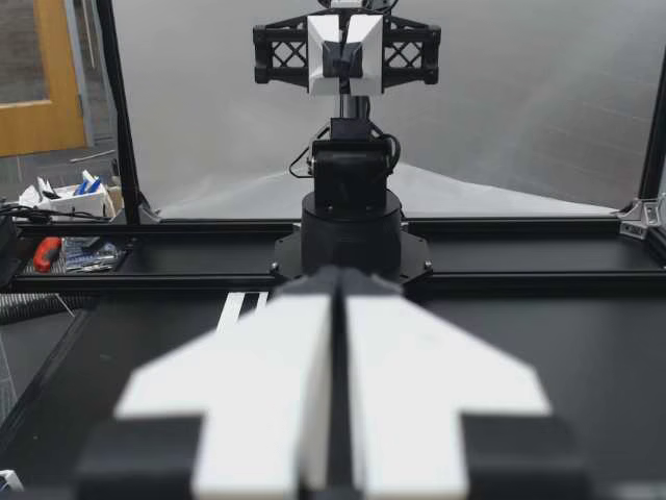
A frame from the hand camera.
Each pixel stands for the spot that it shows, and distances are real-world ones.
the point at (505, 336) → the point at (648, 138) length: 42.4 centimetres
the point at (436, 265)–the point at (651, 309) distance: 25.7 centimetres
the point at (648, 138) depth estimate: 92.7 centimetres
